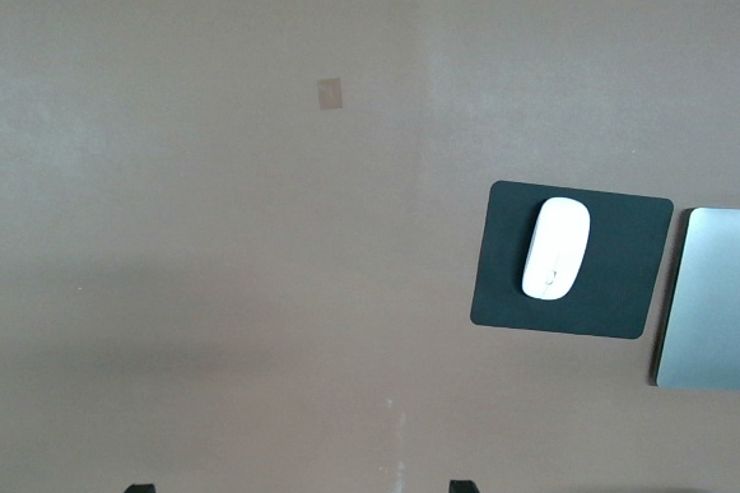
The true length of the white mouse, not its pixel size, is 10.9 centimetres.
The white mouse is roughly 5.7 centimetres across.
